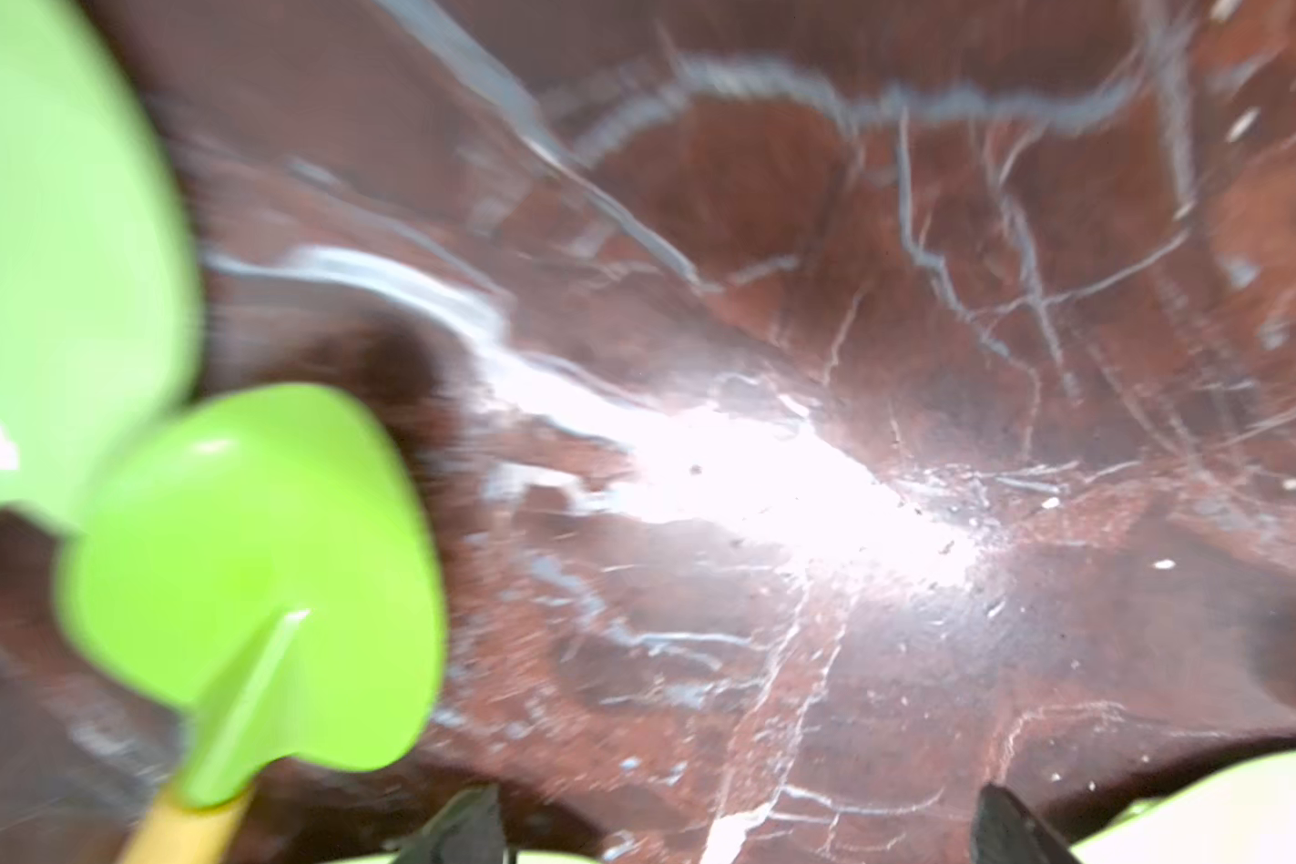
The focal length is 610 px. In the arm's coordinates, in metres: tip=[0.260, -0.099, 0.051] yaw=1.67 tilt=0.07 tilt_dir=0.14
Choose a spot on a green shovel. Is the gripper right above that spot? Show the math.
Green shovel: pixel (28, 262)
Going straight down, the gripper lands at: (732, 608)
Offset right in the picture ≈ -0.109 m
Offset up in the picture ≈ 0.071 m
Picture right, in the arm's axes = (cos(yaw), sin(yaw)) = (cos(1.67), sin(1.67)) = (-0.099, 0.995)
Picture up, in the arm's axes = (-sin(yaw), cos(yaw)) = (-0.995, -0.099)
Move = offset right · picture right + offset up · picture up = -0.109 · (-0.099, 0.995) + 0.071 · (-0.995, -0.099) = (-0.060, -0.115) m
New position = tip + move = (0.260, -0.099) + (-0.060, -0.115) = (0.200, -0.214) m
Distance to move = √((-0.060)² + (-0.115)²) = 0.130 m
Lined up (within 0.02 m)? 0.130 ≥ 0.02, so no
